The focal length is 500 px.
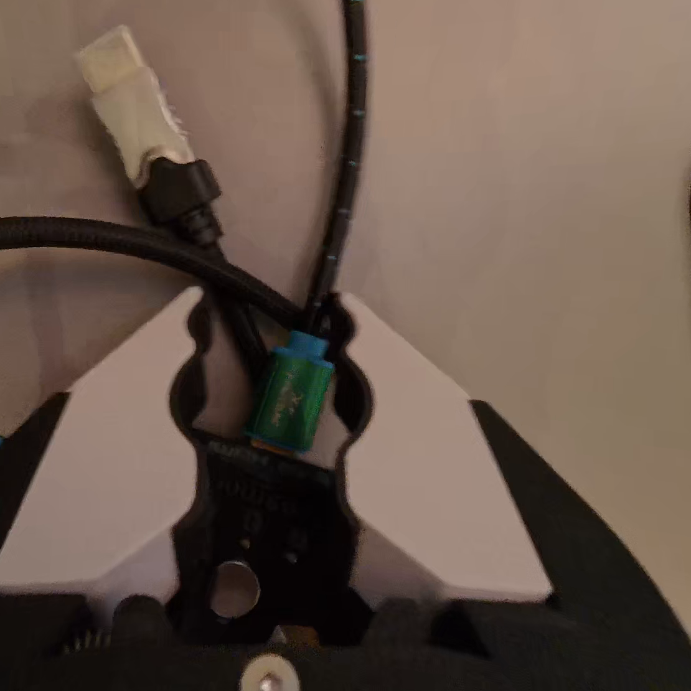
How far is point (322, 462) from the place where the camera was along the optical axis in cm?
16.6

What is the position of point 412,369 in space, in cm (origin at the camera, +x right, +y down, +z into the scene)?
(1.2, 0.5, 10.4)

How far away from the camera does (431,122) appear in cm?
16.4

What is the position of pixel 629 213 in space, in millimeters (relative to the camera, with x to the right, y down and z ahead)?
(93, -45, 187)

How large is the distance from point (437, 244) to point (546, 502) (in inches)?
4.15

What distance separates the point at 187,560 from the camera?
0.230 ft

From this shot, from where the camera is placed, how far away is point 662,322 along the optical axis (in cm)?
19.6

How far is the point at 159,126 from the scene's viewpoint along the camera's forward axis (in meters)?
0.126

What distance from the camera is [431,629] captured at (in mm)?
68

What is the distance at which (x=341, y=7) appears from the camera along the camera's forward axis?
0.495ft

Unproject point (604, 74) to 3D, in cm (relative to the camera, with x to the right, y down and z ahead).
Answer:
(8.1, -8.8, 17.8)

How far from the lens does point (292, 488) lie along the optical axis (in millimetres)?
132

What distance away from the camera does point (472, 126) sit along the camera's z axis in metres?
0.168
